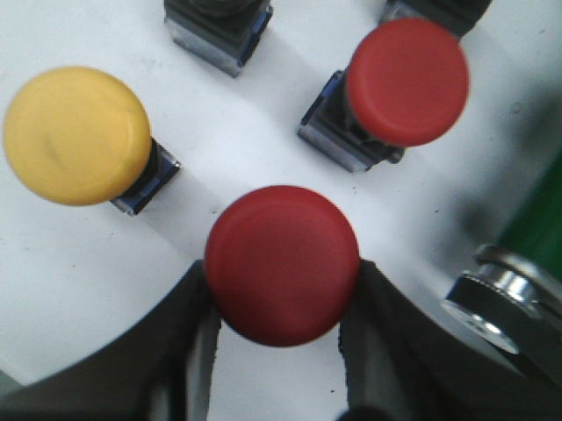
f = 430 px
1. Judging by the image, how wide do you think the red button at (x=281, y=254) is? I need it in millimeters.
40
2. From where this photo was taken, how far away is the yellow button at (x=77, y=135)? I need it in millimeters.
117
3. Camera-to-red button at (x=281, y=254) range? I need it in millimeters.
110
